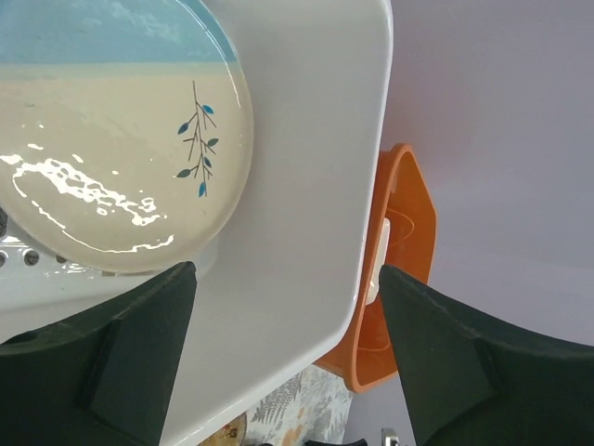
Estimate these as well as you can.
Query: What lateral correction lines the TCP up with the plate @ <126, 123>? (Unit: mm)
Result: left by 114 millimetres
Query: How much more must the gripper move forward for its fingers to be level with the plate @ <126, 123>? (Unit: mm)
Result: 135 millimetres
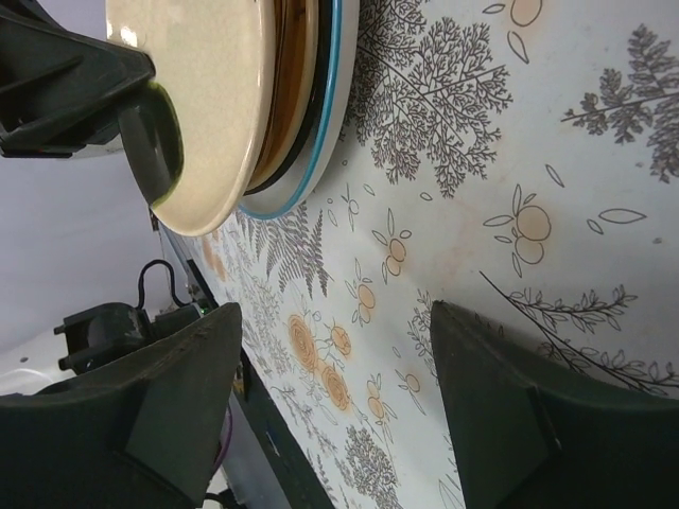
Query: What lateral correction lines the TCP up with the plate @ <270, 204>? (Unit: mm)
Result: left by 34 millimetres
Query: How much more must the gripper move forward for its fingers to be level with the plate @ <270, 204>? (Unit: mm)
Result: 73 millimetres
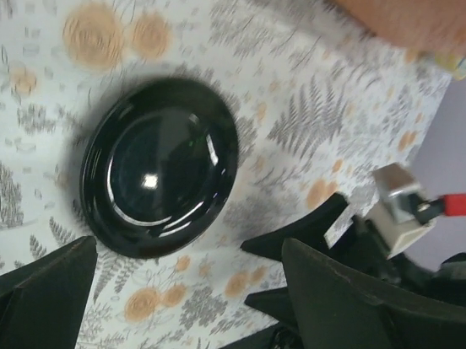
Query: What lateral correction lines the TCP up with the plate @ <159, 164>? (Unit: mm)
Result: left by 25 millimetres
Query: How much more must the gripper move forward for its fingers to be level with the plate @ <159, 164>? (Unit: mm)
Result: 112 millimetres
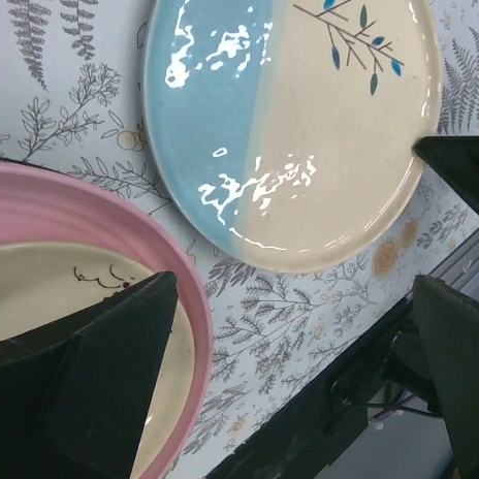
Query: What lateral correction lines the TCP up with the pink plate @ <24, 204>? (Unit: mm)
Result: left by 101 millimetres
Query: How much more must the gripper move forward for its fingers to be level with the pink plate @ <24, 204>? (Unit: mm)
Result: 22 millimetres
